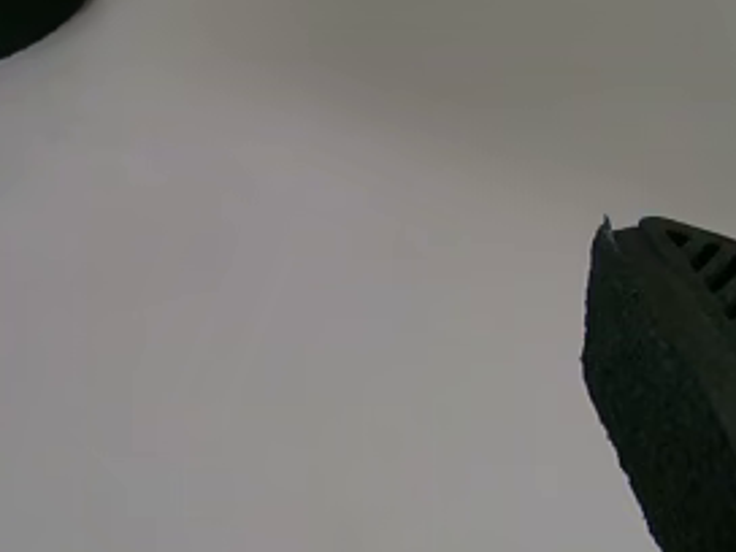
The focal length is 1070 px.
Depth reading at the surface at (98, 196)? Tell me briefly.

Maybe 264mm.

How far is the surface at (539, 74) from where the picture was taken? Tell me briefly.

239mm.

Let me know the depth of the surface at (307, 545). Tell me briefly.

Approximately 239mm.

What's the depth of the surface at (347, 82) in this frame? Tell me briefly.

I'd estimate 251mm.

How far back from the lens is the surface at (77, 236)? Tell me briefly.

264mm, roughly.

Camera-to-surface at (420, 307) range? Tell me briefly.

Its depth is about 240mm.

